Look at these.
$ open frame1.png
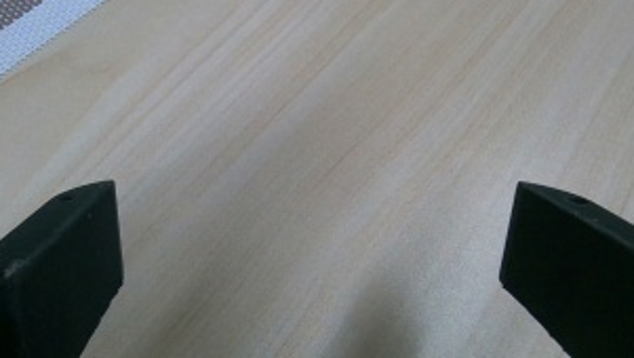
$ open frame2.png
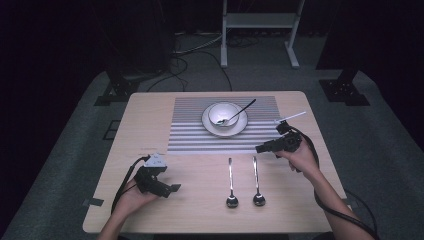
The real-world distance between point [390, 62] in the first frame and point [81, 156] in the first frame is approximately 108 mm.
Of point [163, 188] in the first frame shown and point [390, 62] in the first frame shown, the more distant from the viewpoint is point [390, 62] in the first frame shown.
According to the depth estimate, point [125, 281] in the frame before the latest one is 119 mm from the camera.
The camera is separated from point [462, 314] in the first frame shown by 132 mm.
